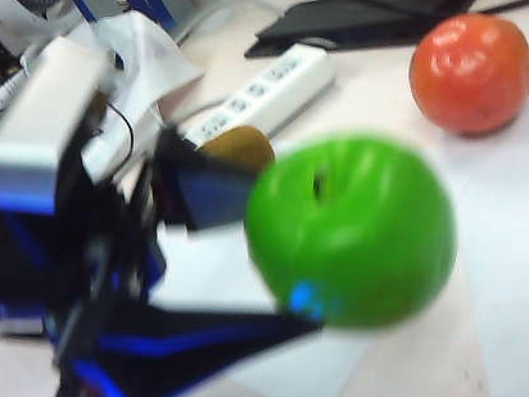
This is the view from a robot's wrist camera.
- If depth is the z coordinate along the optical axis, pointing away from the lens, is the depth of the white power strip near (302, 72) higher than that of the green apple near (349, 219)?
= yes
- After spinning the image half a turn, is the green apple on the right-hand side?
= no
